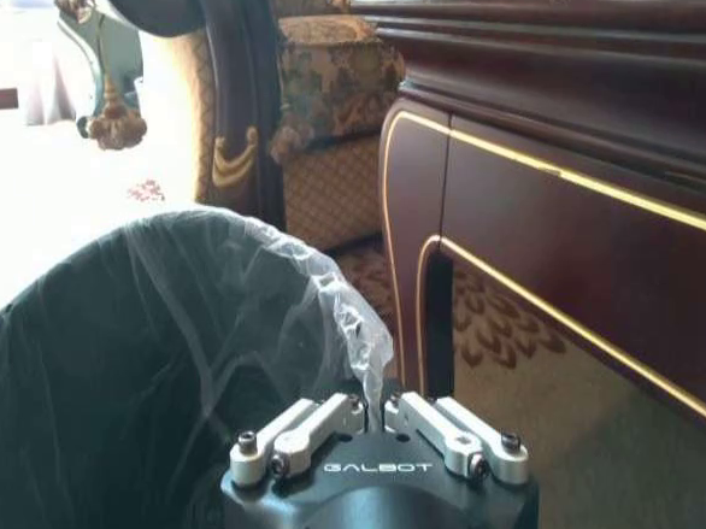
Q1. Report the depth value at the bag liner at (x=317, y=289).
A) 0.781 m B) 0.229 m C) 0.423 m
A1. B

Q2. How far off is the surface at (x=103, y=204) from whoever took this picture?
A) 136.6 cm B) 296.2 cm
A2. A

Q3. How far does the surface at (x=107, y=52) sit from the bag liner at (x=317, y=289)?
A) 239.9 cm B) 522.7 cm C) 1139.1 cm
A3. A

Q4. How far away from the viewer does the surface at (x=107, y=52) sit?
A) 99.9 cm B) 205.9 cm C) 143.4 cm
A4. B

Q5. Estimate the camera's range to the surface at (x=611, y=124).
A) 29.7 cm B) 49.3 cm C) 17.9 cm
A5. A

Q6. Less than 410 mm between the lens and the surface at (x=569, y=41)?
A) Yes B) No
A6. A

